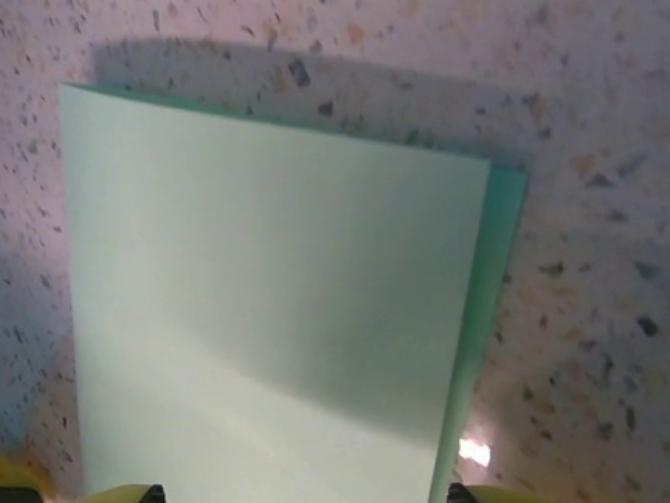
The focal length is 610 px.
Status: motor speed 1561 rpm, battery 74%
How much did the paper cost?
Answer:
Can't tell from the photo.
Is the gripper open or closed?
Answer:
The gripper is open.
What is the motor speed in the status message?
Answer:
1561 rpm
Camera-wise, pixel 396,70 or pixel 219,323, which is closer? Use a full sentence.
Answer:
Looking at pixel 396,70 and pixel 219,323, what sits nearer the lens is pixel 396,70.
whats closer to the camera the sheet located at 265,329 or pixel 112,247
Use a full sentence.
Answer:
The nearer to the camera, of the sheet located at 265,329 and pixel 112,247, is the sheet located at 265,329.
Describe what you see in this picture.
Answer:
A folded pale green sheet of paper lies on a speckled, light-coloured surface, with parts of a yellow and black gripper at the bottom edge.
